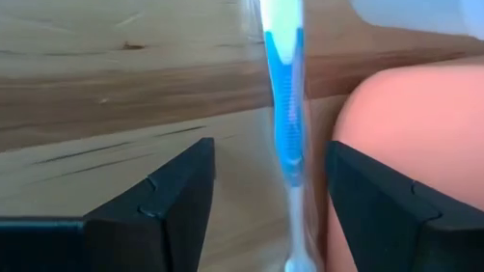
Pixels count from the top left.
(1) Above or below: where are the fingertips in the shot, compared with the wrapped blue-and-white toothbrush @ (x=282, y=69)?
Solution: below
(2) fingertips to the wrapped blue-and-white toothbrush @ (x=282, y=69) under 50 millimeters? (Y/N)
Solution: Y
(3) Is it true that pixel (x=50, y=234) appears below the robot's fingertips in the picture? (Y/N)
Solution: Y
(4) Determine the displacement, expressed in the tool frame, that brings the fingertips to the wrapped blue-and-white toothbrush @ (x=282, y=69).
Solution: 5 millimeters right / 29 millimeters up / 8 millimeters forward
